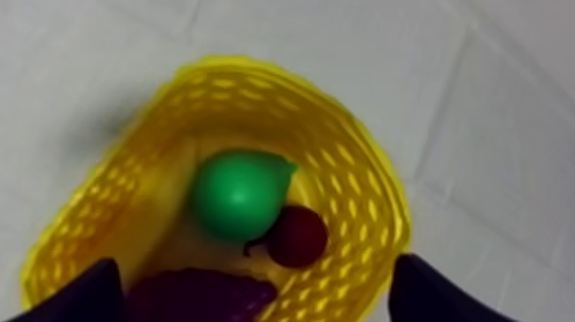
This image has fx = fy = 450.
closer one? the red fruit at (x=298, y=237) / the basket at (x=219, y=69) The basket, it seems.
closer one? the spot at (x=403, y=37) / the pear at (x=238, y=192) The pear at (x=238, y=192), it seems.
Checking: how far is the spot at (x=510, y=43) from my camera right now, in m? The depth is 0.421 meters.
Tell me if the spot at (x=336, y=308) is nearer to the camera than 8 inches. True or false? false
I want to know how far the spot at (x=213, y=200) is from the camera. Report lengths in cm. Around 27.9 centimeters.
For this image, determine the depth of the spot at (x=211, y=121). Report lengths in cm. It's roughly 29.1 centimeters from the lens.
